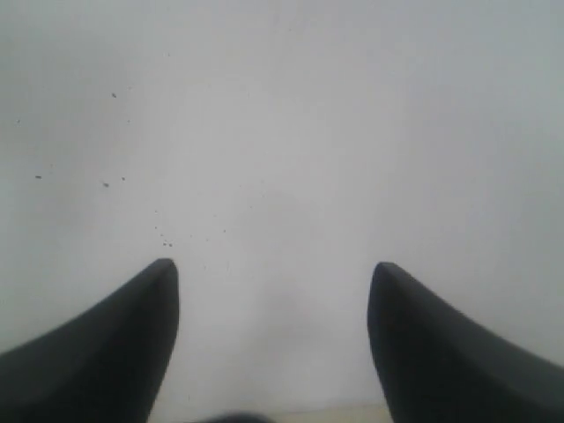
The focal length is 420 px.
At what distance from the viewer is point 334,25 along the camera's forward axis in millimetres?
739

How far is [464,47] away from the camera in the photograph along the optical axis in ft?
2.645

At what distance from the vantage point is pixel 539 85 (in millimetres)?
876

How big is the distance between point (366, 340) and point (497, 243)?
1.144 ft

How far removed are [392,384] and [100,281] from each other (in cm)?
67.5

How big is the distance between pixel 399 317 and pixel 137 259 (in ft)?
2.194

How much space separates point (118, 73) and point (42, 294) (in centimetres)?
36.6

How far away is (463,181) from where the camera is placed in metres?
0.866

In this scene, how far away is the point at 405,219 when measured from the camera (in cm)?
83.9

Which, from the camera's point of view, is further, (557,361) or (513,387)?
(557,361)

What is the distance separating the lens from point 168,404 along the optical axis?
760 mm

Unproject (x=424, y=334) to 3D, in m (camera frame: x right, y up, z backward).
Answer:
(0.029, -0.028, -0.085)

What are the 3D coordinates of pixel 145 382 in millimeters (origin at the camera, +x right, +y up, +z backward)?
(-29, -42, -94)

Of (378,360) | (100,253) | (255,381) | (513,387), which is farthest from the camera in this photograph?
(255,381)

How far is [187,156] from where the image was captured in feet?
2.334

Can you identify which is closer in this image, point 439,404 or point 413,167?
point 439,404

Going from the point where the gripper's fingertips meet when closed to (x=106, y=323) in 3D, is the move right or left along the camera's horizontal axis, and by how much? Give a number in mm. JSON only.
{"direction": "left", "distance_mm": 32}

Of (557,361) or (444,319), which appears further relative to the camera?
(557,361)

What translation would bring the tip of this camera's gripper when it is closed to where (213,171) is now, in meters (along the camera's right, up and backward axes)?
(-0.106, 0.064, -0.605)

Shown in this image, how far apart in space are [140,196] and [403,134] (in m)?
0.492

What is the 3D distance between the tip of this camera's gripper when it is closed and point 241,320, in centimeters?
69.2

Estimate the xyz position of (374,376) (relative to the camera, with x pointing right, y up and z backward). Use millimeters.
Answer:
(207, -384, -893)

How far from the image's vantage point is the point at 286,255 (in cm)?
78.5

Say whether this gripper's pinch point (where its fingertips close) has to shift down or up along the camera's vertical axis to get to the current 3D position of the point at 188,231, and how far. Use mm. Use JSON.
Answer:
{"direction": "down", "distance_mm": 38}

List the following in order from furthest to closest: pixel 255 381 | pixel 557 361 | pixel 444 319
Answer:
pixel 557 361 > pixel 255 381 > pixel 444 319

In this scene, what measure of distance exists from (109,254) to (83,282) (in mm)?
59

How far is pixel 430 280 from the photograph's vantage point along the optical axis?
2.883 ft
